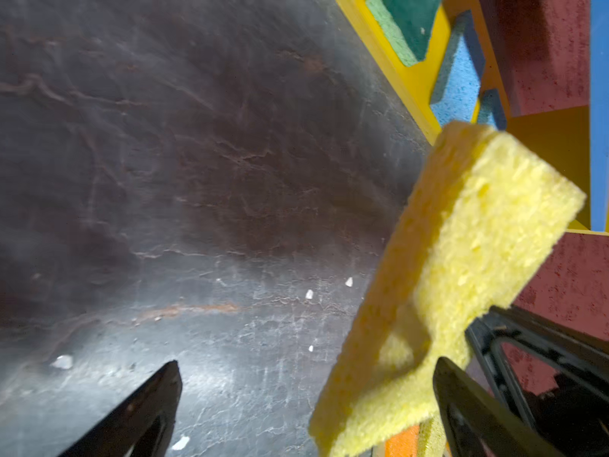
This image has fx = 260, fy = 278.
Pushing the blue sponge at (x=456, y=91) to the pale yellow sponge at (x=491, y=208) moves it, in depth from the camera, closer
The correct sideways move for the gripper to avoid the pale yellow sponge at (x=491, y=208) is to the left.
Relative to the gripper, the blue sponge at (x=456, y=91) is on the right.
